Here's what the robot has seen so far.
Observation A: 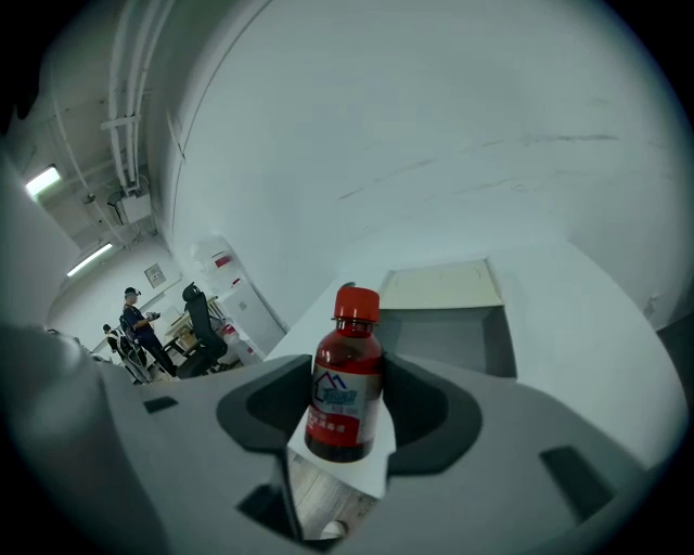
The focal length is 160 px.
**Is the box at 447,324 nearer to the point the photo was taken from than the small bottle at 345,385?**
No.

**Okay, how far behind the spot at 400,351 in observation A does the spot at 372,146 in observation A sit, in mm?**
About 126 millimeters.

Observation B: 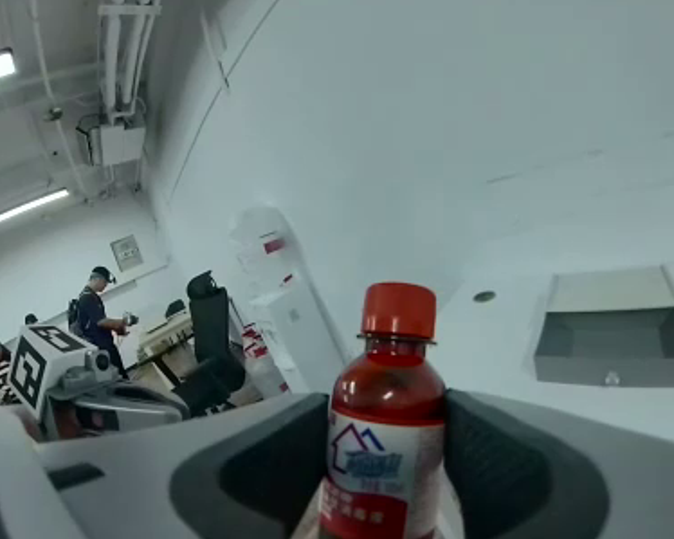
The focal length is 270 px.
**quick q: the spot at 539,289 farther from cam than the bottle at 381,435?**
Yes.

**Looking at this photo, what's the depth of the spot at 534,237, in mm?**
636 millimeters or so.

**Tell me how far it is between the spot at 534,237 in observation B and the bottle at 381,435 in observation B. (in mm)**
About 787 millimeters.

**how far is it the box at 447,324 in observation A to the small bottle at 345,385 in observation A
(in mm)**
roughly 288 millimeters

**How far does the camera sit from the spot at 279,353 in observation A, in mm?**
It's 408 millimeters away.

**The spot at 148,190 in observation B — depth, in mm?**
Roughly 3482 millimeters from the viewpoint.

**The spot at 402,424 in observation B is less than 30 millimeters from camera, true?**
No.

